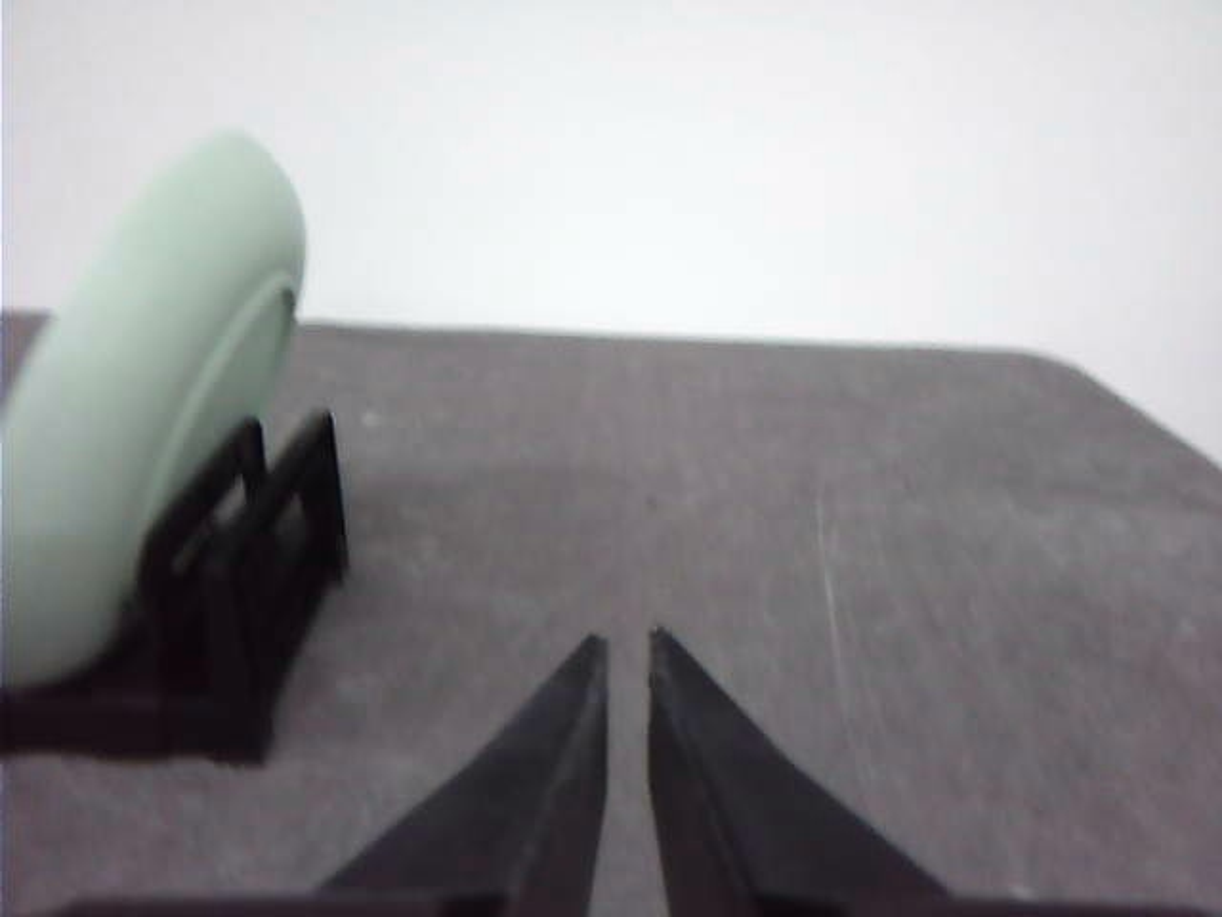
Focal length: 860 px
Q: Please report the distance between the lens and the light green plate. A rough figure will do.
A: 233 mm
